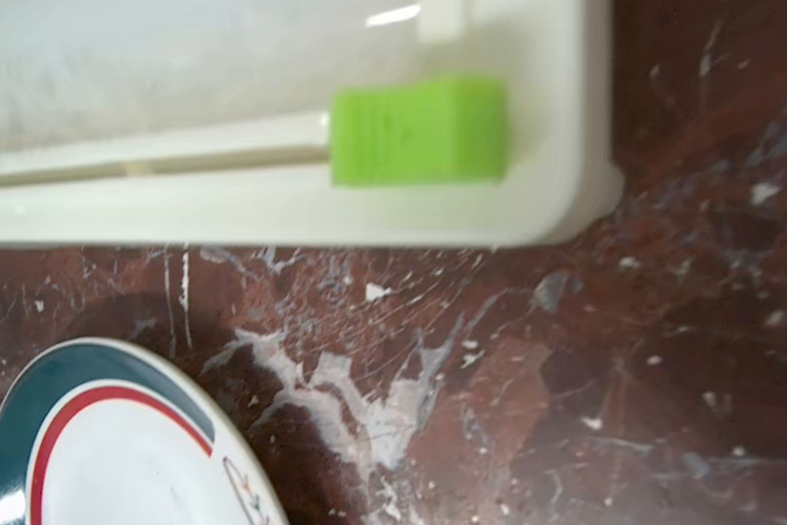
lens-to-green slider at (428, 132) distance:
0.062 metres.
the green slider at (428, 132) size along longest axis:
0.021 metres.
